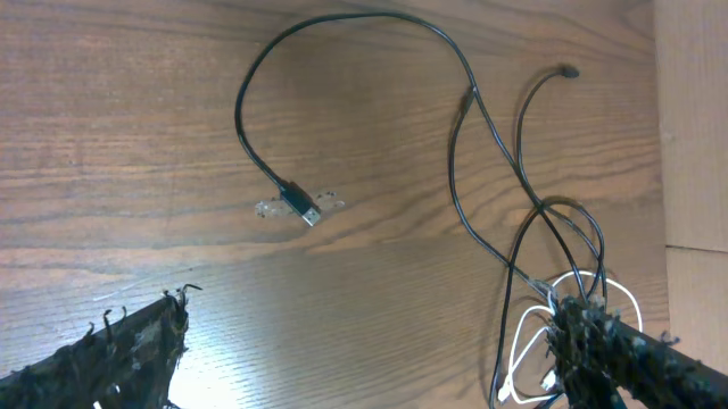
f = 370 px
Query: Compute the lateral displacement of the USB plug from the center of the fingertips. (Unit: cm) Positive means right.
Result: -5.4
